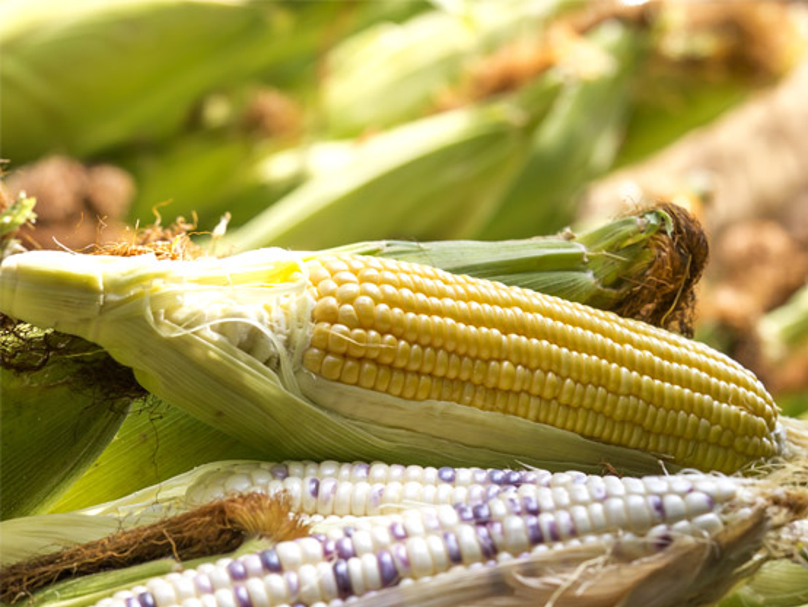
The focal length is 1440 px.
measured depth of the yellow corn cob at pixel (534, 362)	0.454 m
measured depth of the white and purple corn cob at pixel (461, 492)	0.423 m
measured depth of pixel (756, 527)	0.396 m
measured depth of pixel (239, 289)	0.438 m
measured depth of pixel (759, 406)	0.483 m
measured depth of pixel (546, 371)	0.455 m
